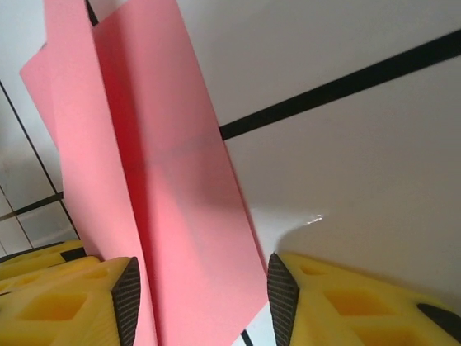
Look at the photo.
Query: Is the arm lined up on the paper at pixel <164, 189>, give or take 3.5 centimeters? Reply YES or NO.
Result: YES
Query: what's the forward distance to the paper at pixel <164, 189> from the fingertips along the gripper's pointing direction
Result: About 3.0 centimeters.
